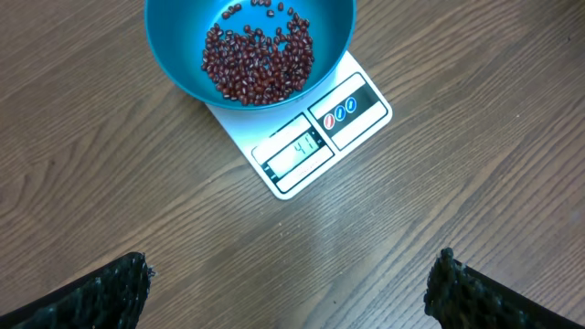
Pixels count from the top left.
1. I need the distance between the fingertips and the blue bowl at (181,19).
26.4 centimetres
2. How far are the pincers' tips from the white scale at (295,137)?
21.7 centimetres
